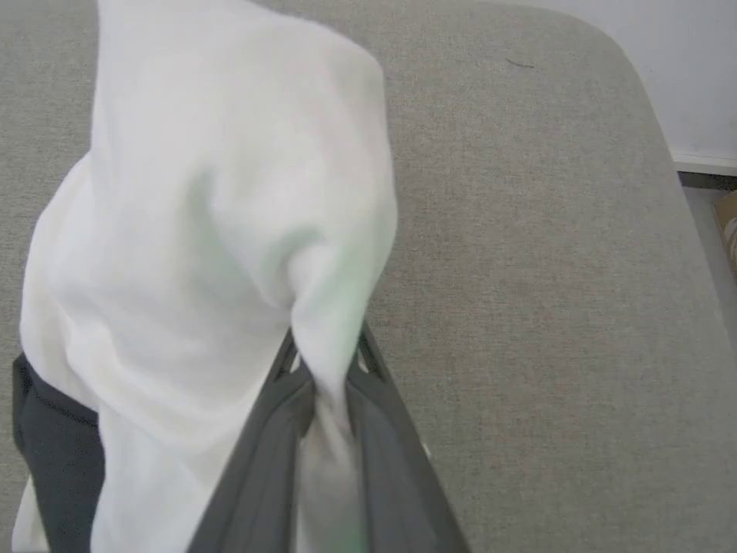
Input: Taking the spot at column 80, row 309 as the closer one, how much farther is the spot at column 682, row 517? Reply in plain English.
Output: The spot at column 682, row 517 is farther by 3.2 inches.
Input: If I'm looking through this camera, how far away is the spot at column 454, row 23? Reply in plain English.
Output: The depth is 11.4 inches.
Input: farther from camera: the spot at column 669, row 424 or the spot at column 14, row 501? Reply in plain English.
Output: The farther one is the spot at column 669, row 424.
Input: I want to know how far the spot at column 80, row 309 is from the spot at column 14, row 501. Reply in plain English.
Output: They're about 4.2 inches apart.
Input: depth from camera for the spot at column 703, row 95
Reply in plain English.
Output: I'd say 20.8 inches.
